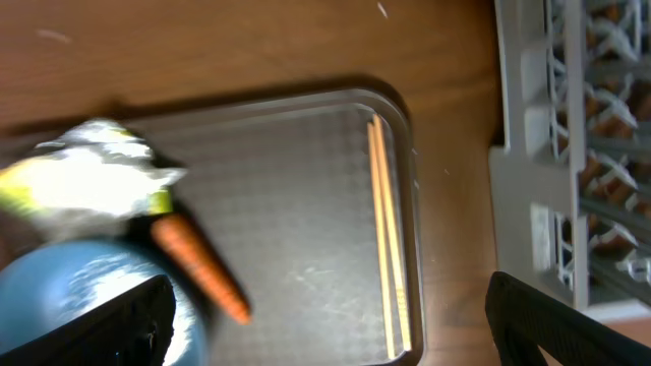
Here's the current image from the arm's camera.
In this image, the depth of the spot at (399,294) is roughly 329 millimeters.
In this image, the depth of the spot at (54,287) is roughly 328 millimeters.
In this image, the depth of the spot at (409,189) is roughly 305 millimeters.
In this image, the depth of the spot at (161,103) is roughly 300 millimeters.
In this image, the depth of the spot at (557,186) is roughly 214 millimeters.
